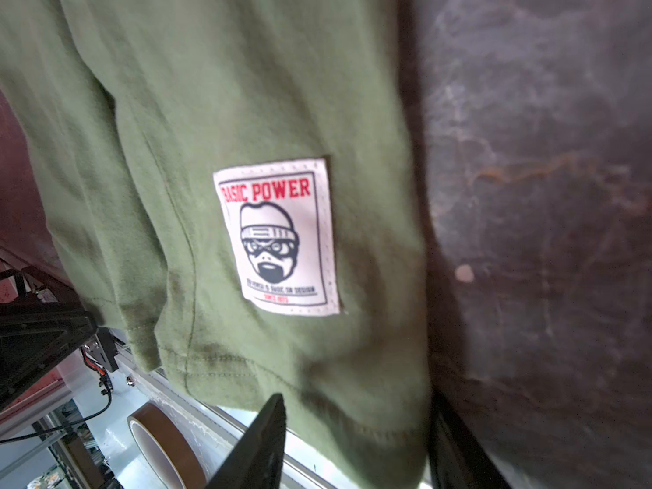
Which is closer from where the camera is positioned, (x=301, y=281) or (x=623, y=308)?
(x=623, y=308)

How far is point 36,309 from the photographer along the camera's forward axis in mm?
224

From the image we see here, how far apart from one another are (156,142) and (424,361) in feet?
0.363

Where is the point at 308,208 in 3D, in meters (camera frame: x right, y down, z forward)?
(-0.004, -0.009, 0.075)

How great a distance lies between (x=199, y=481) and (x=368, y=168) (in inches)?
12.97

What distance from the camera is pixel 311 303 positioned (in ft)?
0.278

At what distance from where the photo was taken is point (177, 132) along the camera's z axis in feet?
0.327

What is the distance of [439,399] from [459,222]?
5.1cm

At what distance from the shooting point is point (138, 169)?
122 mm

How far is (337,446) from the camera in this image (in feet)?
0.308

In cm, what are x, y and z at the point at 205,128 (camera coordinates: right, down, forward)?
(-3.4, -3.1, 8.7)

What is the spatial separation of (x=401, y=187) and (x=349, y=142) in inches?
0.60

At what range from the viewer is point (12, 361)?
0.212 meters

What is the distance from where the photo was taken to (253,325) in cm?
11.0

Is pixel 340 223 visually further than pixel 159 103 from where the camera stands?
No

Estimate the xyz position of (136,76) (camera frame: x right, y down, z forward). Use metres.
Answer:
(-0.061, -0.051, 0.101)

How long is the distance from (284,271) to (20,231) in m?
0.432

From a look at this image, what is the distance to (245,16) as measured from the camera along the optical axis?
0.216 ft

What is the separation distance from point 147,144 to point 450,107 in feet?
0.341

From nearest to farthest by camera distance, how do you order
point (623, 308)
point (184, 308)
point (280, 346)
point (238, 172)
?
point (623, 308), point (238, 172), point (280, 346), point (184, 308)

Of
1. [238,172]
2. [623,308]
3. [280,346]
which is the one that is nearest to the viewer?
[623,308]

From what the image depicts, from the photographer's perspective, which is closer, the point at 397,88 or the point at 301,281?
the point at 397,88

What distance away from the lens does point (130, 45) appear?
96 mm
